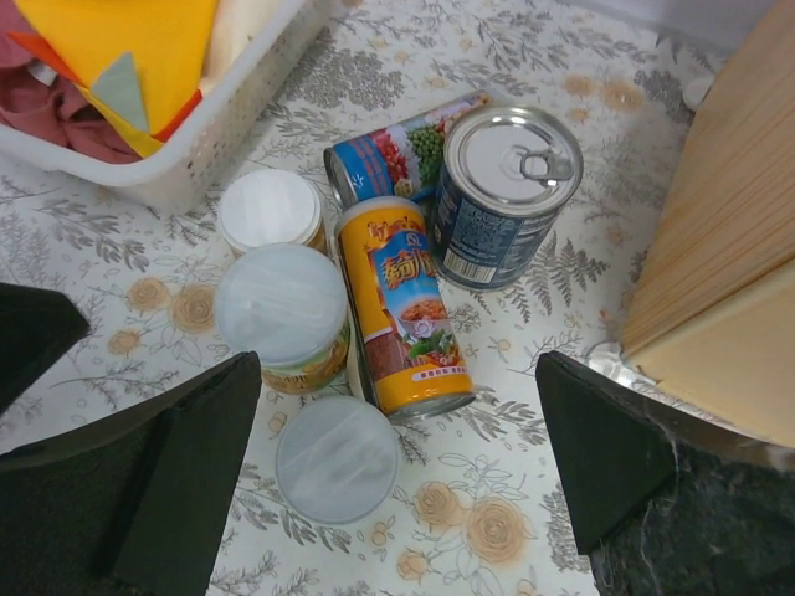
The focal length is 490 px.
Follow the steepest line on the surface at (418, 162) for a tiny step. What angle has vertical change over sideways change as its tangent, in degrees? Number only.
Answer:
48
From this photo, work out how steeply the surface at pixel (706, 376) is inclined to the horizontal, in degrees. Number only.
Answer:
87
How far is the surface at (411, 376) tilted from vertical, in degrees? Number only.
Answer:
72
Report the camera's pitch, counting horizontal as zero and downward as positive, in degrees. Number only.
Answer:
66
